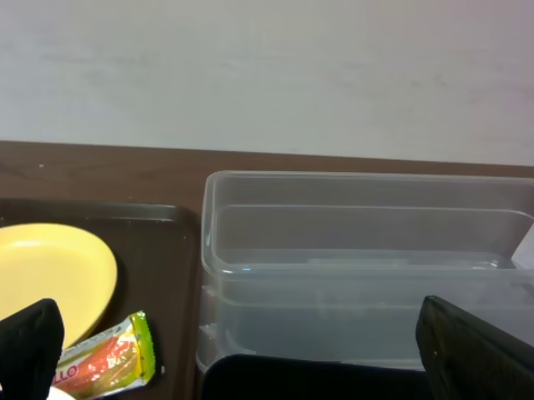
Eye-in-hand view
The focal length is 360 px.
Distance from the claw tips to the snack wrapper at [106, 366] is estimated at 19.8 cm.
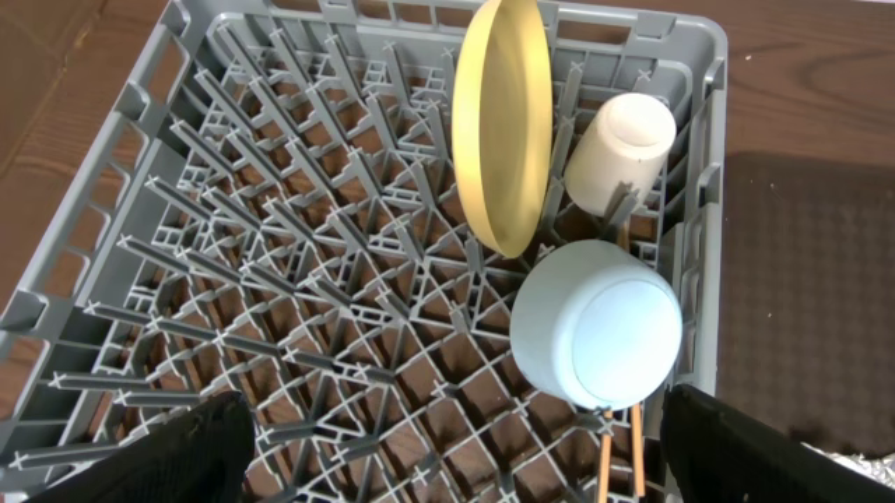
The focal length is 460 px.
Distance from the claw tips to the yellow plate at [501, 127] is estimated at 29.6 cm.
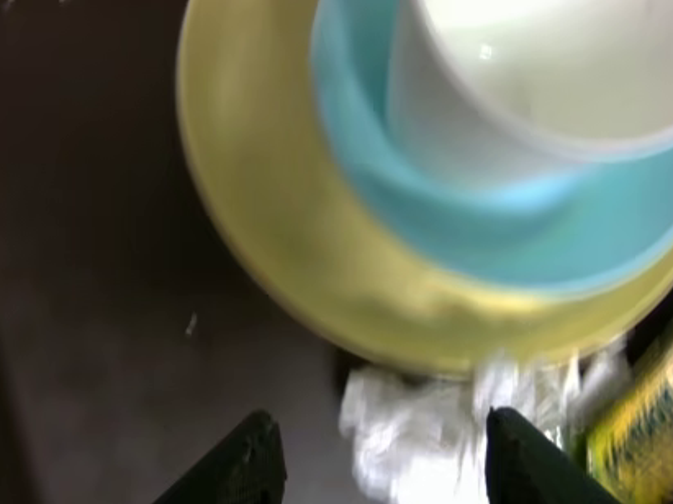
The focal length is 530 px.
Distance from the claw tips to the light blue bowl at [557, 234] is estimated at 9.0 cm.
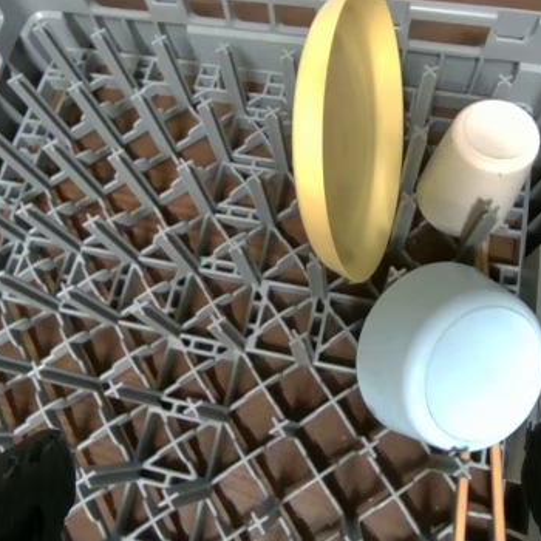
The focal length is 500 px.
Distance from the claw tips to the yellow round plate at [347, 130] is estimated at 28.4 cm.
